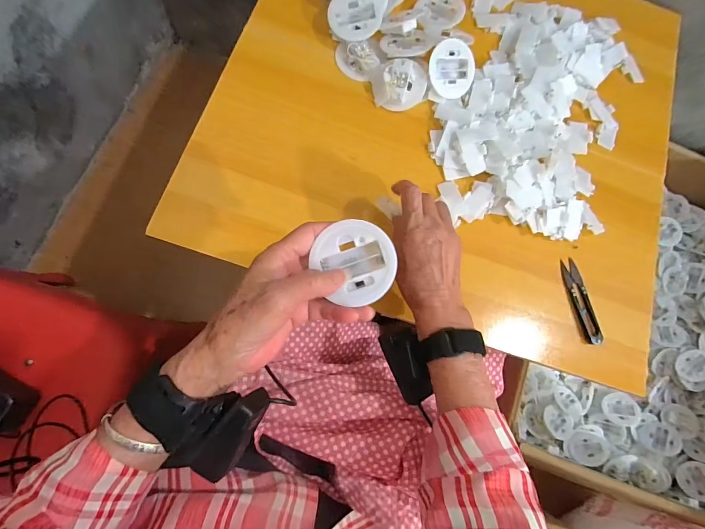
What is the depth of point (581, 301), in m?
0.427
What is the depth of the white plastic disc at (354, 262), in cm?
28.6
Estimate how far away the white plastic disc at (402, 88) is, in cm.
45.2
